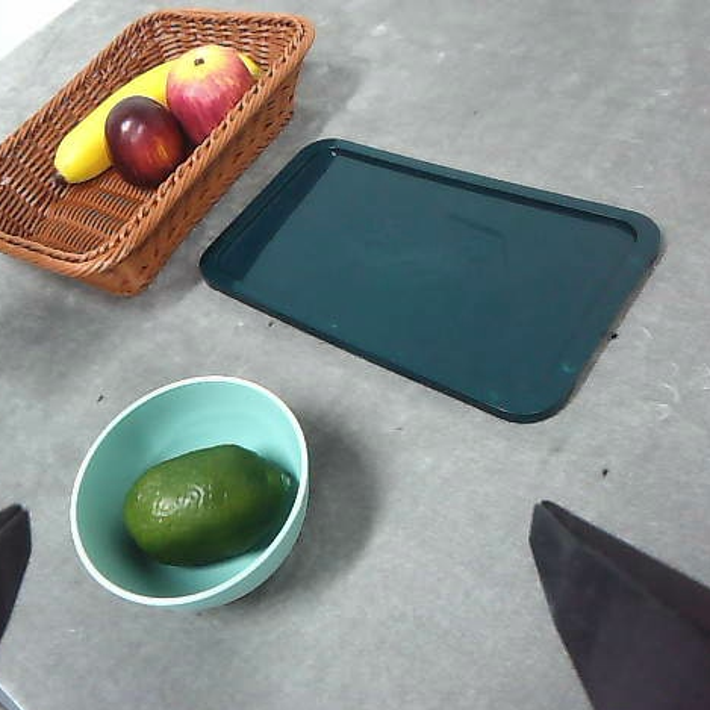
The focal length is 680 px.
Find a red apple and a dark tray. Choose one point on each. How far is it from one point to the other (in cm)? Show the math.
Red apple: at (209, 79), depth ≈ 51.0 cm
Dark tray: at (477, 286), depth ≈ 42.1 cm
Offset in the image plane ≈ 23.9 cm
Depth offset = 51.0 - 42.1 = 8.9 cm
Total distance = √(offset in the image plane² + depth offset²) = √(23.9² + 8.9²) = 25.5 cm
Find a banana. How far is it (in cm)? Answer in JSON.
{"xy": [80, 159], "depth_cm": 54.7}
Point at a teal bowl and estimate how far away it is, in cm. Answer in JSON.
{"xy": [188, 415], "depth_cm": 37.6}
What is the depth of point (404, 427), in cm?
37.9
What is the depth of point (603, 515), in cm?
32.4
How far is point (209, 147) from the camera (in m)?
0.475
